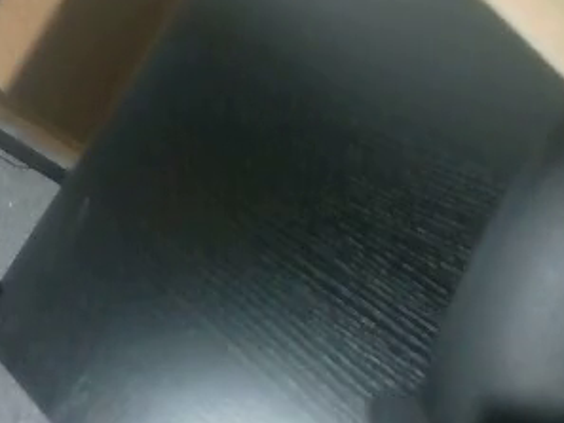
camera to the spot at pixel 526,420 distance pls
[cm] 10.7
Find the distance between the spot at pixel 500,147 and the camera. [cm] 54.4
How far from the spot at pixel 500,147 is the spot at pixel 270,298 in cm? 14.5
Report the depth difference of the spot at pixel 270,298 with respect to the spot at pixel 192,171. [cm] -11.5
